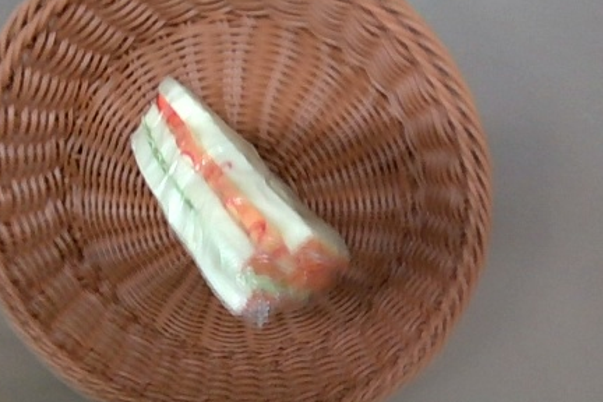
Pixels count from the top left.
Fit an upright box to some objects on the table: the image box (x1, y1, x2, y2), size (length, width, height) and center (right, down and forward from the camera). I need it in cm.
clear plastic package: [131, 78, 349, 325]; [12.0, 5.0, 13.6]; [-3.7, -0.8, 28.2] cm

